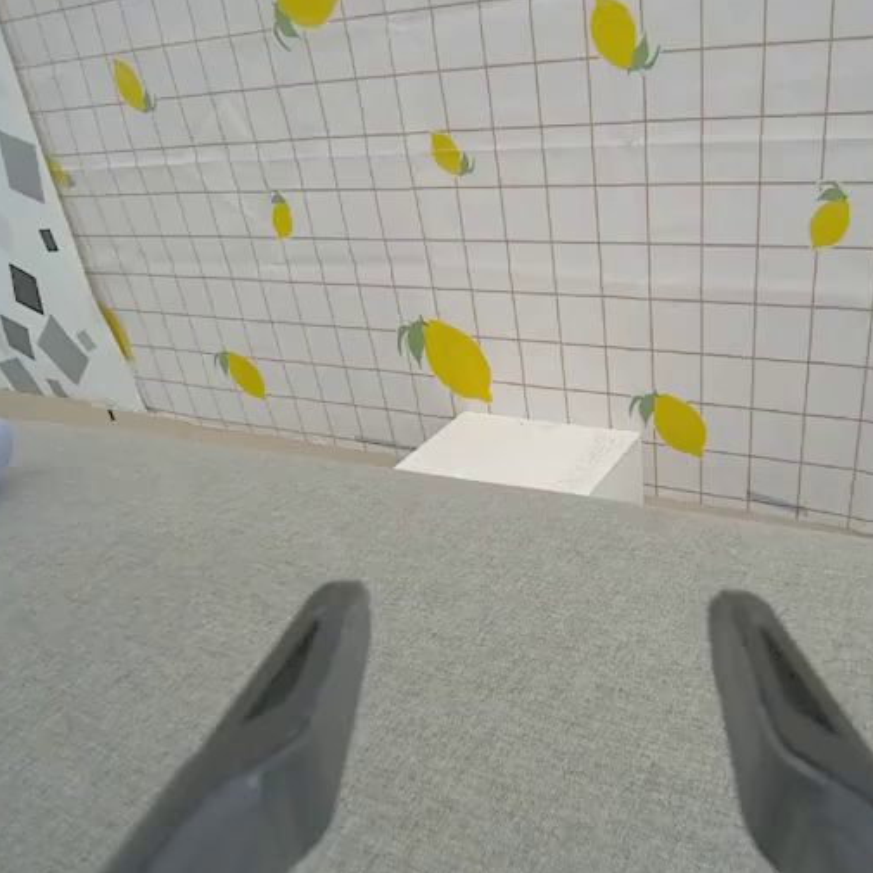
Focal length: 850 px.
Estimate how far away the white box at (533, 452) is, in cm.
92.2
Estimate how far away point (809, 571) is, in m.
0.292
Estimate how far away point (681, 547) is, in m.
0.312
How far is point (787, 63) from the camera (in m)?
0.649
